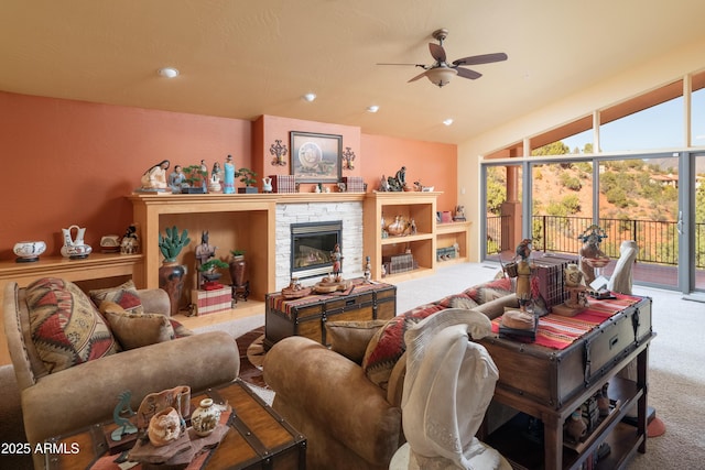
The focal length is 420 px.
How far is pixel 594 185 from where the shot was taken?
266 inches

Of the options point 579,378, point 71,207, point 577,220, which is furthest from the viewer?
point 577,220

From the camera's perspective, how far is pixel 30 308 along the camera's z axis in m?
2.11

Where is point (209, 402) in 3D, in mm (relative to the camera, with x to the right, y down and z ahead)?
(-534, 627, 1572)

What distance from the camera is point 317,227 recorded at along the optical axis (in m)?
6.11

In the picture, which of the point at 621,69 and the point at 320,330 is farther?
the point at 621,69

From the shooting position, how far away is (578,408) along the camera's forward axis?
76.3 inches

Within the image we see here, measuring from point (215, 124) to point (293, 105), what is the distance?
103 centimetres

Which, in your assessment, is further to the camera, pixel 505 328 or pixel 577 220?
pixel 577 220

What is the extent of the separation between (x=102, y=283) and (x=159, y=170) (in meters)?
1.39

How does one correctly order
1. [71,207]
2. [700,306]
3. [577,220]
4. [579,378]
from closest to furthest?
[579,378] < [71,207] < [700,306] < [577,220]

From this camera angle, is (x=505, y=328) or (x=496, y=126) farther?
(x=496, y=126)

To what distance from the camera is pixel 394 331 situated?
181 centimetres

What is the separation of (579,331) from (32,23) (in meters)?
4.17

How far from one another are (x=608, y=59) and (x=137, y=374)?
21.4ft

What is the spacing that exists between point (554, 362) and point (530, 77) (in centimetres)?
536

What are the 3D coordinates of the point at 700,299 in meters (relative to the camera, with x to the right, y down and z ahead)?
(4.55, 0.85, 5.50)

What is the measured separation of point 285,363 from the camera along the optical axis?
2088 millimetres

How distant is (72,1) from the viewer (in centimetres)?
302

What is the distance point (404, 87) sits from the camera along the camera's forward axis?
5578 millimetres

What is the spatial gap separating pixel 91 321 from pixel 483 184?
24.5 feet

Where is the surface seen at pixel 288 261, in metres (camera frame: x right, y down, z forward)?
(-0.88, 0.36, 5.76)

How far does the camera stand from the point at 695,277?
5867mm
